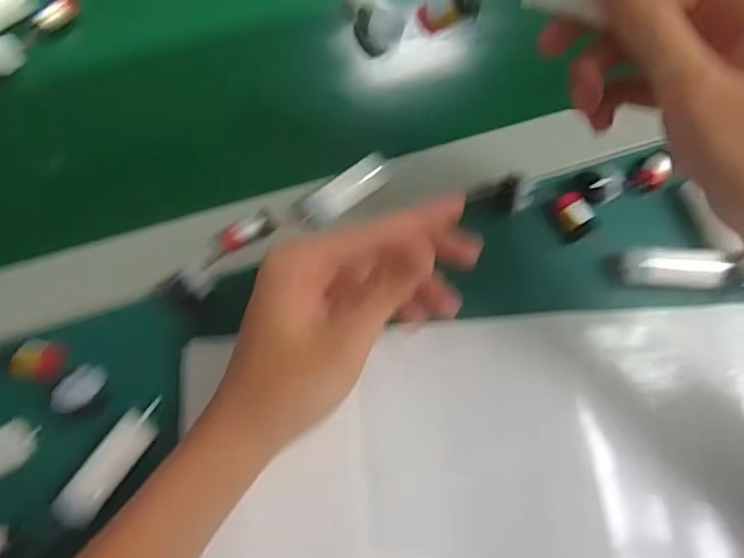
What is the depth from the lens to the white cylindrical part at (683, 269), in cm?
33.5
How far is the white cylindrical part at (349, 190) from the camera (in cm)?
35.6
